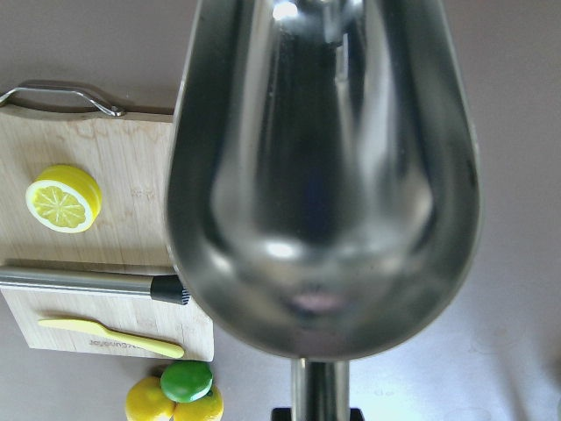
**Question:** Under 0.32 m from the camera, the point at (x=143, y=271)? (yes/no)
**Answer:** no

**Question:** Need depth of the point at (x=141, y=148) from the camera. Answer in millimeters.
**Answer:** It's 344 mm away.

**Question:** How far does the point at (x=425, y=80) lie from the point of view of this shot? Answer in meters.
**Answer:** Estimated at 0.156 m.

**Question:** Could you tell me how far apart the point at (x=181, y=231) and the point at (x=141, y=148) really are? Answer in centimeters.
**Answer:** approx 22.5 cm

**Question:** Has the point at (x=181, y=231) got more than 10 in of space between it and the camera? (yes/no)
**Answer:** no

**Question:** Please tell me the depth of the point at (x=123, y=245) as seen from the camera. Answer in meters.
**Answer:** Approximately 0.408 m.

